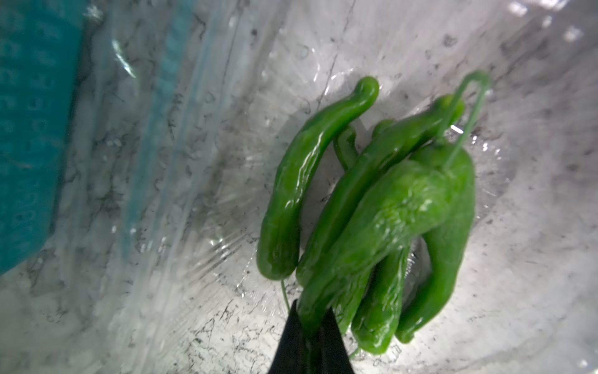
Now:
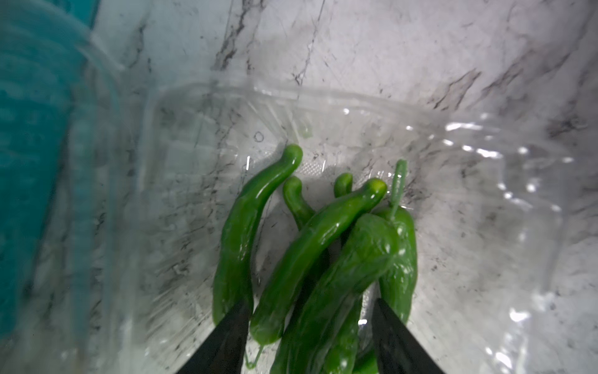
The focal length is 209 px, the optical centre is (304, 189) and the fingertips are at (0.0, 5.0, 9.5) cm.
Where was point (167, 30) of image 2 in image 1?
out of view
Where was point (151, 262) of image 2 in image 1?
[181, 191]
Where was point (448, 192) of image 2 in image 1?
[524, 132]
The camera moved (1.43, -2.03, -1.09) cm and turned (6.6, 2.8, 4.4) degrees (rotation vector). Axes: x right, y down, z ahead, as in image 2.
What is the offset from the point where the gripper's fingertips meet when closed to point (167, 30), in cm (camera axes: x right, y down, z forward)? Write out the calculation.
In image 1: out of view, so can't triangulate
Depth ≈ 10.5 cm
Right of the camera ≈ -6.9 cm
Down from the camera ≈ -7.5 cm
From the fingertips = (right, down, depth) - fingertips = (-6.9, -7.5, 10.5) - (0.0, 5.0, 9.5) = (-6.9, -12.5, 1.0) cm
Is that point where the fingertips would close? no
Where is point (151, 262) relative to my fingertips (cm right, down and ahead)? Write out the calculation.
In image 1: (181, 191)
Lens distortion: small, but non-square pixels can throw off triangulation
Depth ≈ 12.3 cm
Right of the camera ≈ -9.0 cm
Down from the camera ≈ 4.0 cm
From the fingertips = (right, down, depth) - fingertips = (-9.0, 4.0, 12.3) - (0.0, 5.0, 9.5) = (-9.0, -1.0, 2.8) cm
Is that point where the fingertips would close? no
